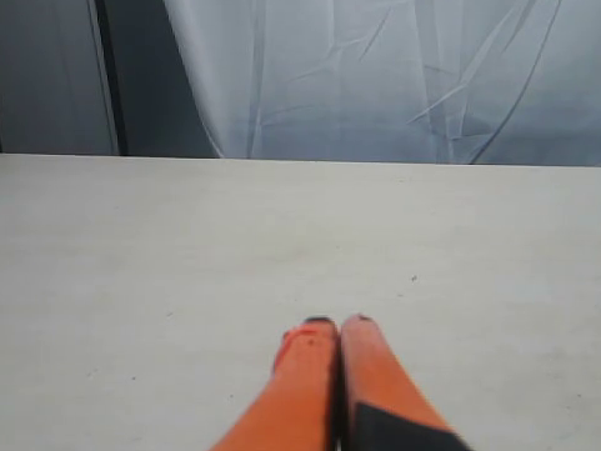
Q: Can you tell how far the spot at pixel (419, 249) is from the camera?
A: 52.8 centimeters
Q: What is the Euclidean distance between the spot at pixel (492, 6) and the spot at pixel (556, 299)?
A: 36.0 centimeters
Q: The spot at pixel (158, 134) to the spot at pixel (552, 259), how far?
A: 75.9 centimeters
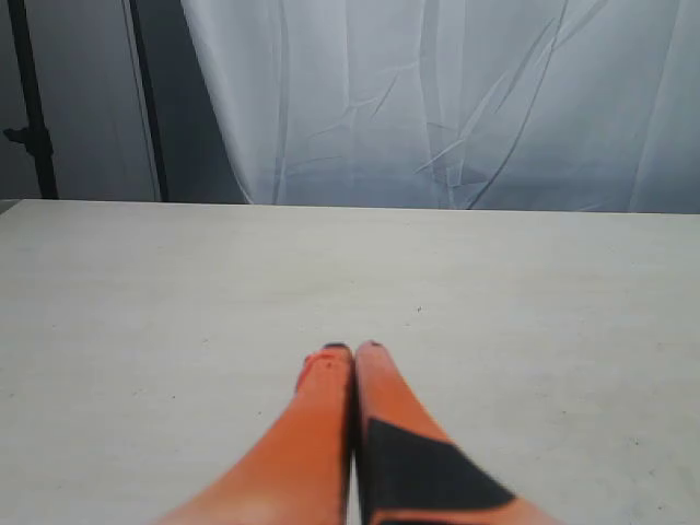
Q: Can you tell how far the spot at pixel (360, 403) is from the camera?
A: 9.5 centimeters
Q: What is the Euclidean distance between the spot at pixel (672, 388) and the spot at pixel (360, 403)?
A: 40.2 centimeters
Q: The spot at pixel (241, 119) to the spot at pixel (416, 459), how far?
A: 69.1 centimeters
